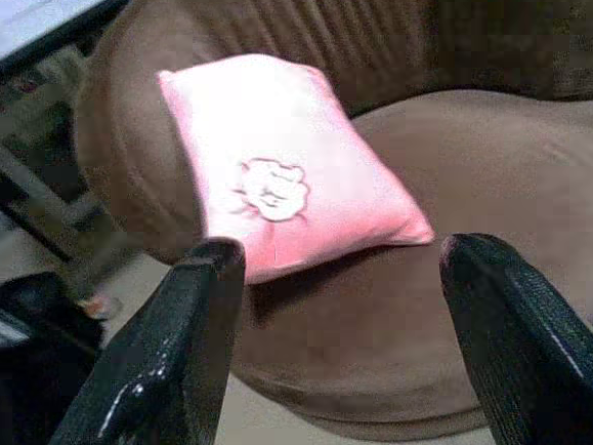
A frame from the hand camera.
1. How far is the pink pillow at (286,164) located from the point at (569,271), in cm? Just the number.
35.3
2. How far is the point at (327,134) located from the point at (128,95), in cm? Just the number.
31.3
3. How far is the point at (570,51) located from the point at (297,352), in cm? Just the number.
59.1
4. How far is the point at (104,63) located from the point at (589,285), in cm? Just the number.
73.4
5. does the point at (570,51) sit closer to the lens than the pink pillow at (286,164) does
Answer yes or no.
No.
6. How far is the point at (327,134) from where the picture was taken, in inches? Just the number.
21.5
